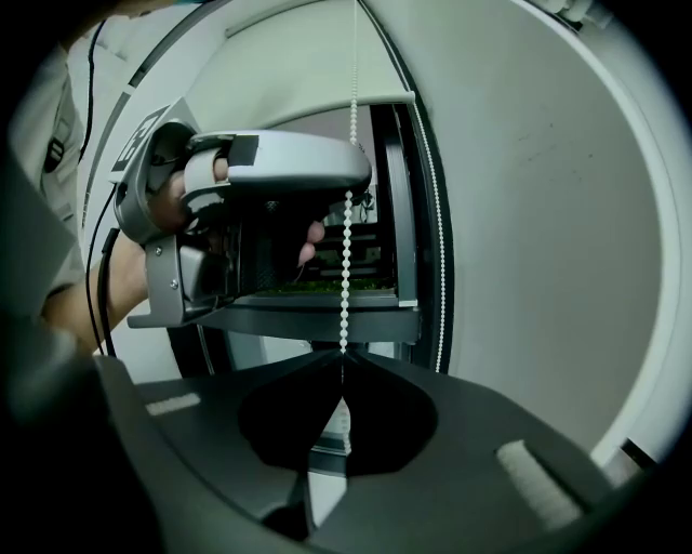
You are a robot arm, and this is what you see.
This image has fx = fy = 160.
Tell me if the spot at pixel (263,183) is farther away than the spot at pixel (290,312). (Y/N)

N.

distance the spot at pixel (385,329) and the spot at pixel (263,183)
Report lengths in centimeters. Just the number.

27.5

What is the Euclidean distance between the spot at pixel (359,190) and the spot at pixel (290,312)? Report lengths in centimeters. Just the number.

26.7

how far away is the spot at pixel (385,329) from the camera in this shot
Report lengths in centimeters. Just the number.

27.9

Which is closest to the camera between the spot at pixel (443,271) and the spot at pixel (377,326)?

spot at pixel (443,271)

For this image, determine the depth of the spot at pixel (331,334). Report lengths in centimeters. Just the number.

29.1

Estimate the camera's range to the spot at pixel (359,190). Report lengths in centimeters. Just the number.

10.7

